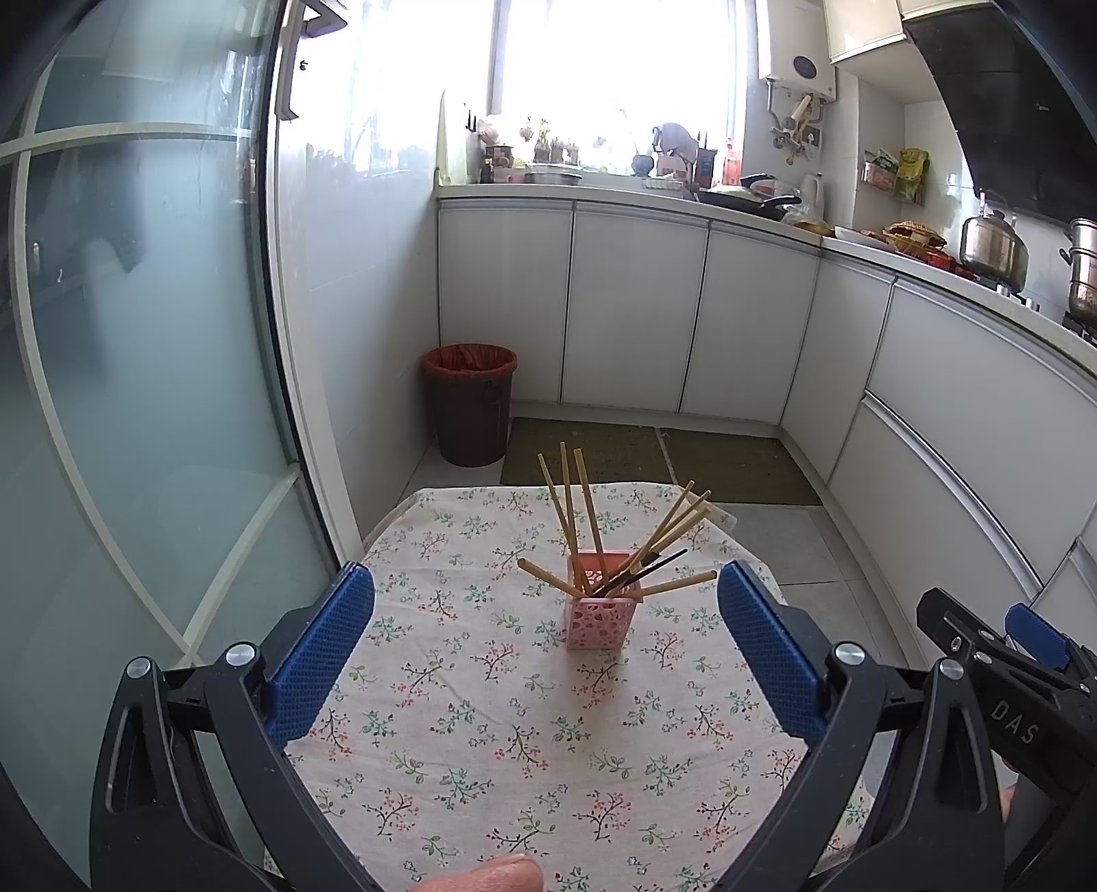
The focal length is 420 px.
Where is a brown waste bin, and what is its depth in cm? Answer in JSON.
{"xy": [466, 376], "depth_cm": 103.9}
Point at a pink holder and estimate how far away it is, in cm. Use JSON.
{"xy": [600, 624], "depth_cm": 43.5}
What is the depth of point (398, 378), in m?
0.989
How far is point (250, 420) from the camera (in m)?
0.345
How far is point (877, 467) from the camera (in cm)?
82.8
